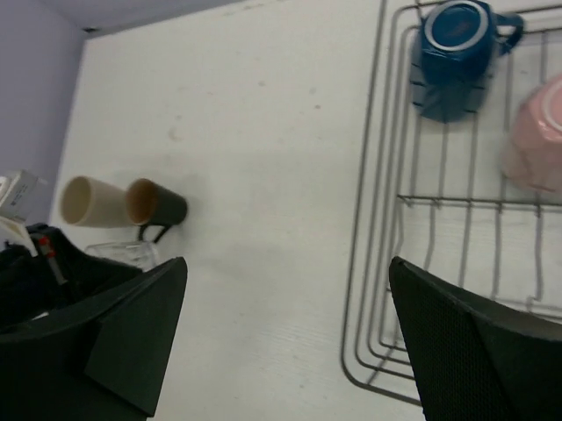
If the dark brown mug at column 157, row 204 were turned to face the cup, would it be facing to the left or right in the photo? Right
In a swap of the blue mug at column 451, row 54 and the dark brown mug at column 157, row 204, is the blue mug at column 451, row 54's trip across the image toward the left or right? Left
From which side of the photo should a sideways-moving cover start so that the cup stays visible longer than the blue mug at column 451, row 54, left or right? Left
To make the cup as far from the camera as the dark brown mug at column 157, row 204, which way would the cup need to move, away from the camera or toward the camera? Away from the camera
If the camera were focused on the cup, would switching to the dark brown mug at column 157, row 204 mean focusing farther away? Yes
